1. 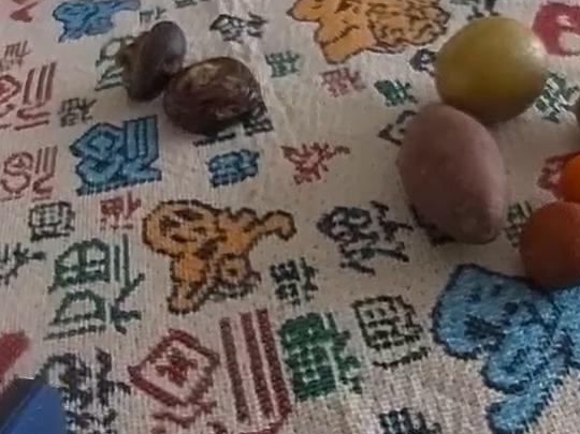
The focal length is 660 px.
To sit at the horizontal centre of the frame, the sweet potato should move left.
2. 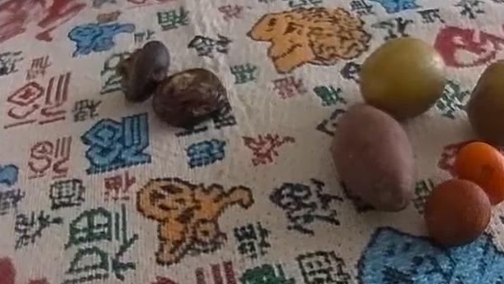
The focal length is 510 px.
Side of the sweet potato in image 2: right.
